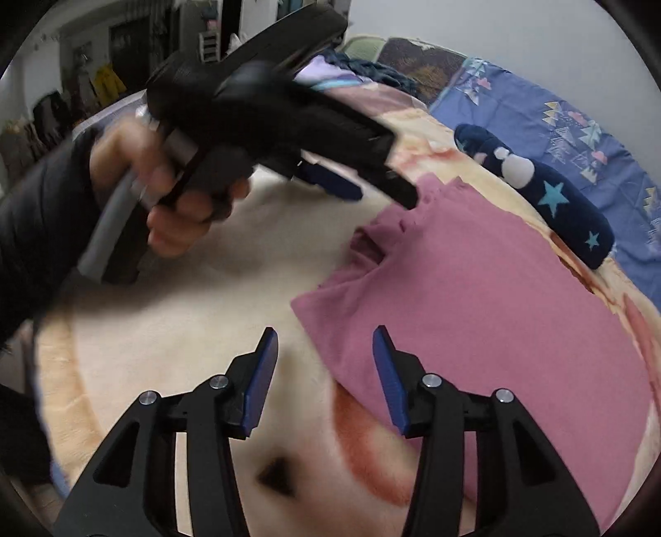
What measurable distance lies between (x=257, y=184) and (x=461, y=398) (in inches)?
8.90

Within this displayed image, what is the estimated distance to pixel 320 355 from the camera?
0.13 metres

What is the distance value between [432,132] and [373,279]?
58.5 cm

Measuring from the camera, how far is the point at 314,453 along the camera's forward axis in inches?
3.76

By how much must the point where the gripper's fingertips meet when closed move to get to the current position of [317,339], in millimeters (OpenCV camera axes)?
(-7, 1, 2)

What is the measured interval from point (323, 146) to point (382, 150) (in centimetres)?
2.7

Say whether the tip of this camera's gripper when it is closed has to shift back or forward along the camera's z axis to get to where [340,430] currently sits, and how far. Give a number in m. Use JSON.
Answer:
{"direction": "back", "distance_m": 0.025}

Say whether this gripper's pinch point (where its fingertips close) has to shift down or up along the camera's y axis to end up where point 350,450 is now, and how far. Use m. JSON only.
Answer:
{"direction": "down", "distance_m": 0.050}

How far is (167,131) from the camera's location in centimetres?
10.0

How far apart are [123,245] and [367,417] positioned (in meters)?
0.16

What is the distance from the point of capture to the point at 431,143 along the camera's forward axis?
346 mm

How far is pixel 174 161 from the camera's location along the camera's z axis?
0.352ft

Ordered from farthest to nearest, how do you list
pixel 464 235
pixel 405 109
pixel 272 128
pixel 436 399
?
1. pixel 405 109
2. pixel 464 235
3. pixel 272 128
4. pixel 436 399

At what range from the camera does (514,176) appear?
31.6 centimetres

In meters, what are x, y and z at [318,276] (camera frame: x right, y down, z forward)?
(-0.006, 0.005, 0.166)

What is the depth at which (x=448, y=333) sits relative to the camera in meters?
0.14

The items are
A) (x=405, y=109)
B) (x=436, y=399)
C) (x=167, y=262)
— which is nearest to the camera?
(x=436, y=399)

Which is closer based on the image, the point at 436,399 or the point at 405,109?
the point at 436,399

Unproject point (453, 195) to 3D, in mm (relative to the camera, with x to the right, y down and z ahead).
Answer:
(140, -81, 250)

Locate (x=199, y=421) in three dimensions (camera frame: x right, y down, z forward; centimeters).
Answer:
(-3.7, 4.4, 5.5)

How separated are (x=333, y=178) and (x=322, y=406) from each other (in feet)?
0.56

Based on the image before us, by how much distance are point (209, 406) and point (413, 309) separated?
12.8 centimetres

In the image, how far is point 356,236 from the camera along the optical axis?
182 mm

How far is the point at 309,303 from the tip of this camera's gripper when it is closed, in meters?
0.02

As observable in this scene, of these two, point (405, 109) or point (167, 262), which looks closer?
point (167, 262)

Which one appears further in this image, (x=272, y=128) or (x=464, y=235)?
(x=464, y=235)

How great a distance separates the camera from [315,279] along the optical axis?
0.16 m
